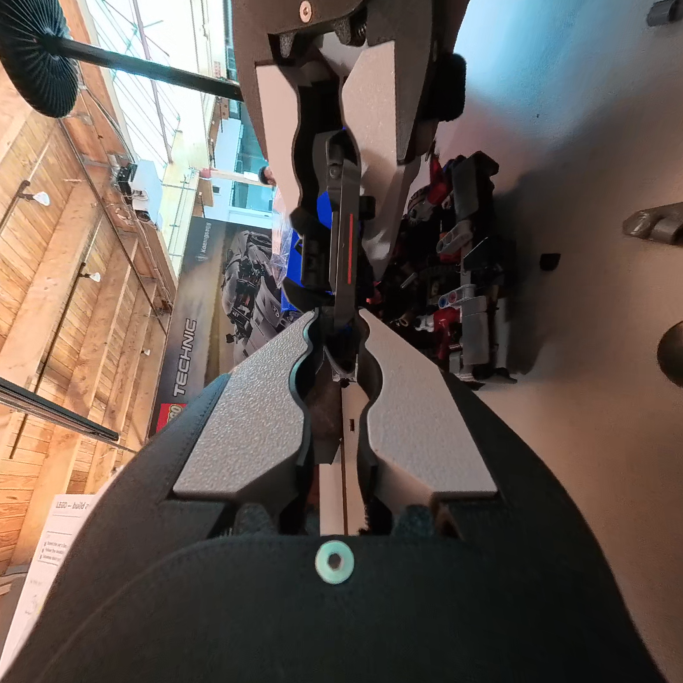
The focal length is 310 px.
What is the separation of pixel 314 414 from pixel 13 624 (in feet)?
1.31

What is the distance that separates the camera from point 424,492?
0.06 meters

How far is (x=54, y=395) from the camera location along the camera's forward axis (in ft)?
12.11

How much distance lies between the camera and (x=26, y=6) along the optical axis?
92.5 centimetres

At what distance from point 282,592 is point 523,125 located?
23.2cm

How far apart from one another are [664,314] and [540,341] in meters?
0.05

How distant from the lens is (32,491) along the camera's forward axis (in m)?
3.43

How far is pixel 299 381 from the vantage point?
97 mm

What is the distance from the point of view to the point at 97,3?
12.046 ft

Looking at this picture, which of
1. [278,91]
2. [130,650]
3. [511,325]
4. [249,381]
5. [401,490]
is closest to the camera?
[130,650]

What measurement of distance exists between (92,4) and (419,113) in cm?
587.4

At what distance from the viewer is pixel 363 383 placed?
0.353 feet

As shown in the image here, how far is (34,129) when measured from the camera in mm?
3117

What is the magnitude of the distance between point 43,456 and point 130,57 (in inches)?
172.78

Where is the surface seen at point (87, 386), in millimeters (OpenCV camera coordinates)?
(-3310, 593, 4043)

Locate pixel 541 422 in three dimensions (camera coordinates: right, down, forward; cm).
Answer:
(9.5, 3.9, 14.9)

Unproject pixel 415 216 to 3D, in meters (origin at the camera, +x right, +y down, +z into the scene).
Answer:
(0.045, -0.077, 0.194)

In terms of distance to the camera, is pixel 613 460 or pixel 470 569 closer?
pixel 470 569

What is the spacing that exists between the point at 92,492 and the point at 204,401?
20.401 ft

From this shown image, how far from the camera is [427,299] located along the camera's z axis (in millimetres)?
203

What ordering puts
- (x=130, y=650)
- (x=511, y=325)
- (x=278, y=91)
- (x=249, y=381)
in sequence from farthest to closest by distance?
(x=511, y=325), (x=278, y=91), (x=249, y=381), (x=130, y=650)

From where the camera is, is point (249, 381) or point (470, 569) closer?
point (470, 569)

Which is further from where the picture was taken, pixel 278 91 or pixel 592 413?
pixel 278 91
